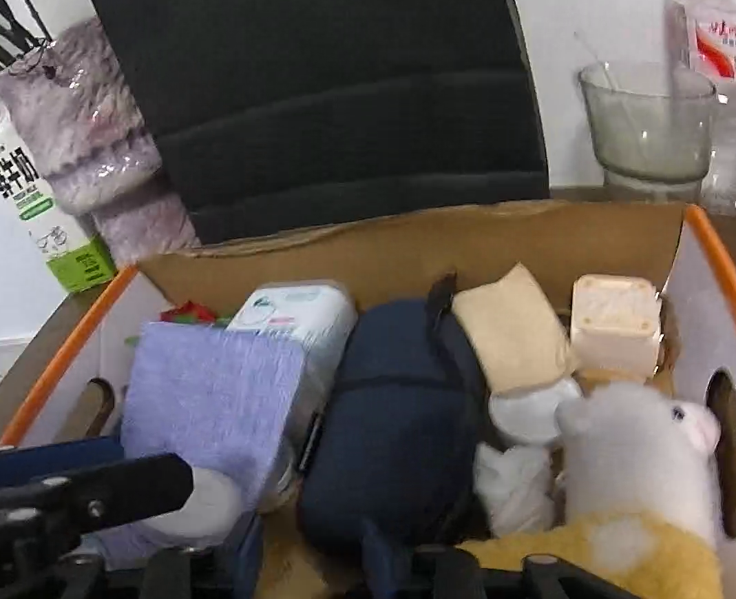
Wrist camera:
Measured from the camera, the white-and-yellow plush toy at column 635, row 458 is 139mm away.
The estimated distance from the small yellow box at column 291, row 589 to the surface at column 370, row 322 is 133mm.
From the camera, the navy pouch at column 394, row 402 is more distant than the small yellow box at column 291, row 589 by 41mm.
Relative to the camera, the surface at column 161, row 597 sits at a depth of 64mm.
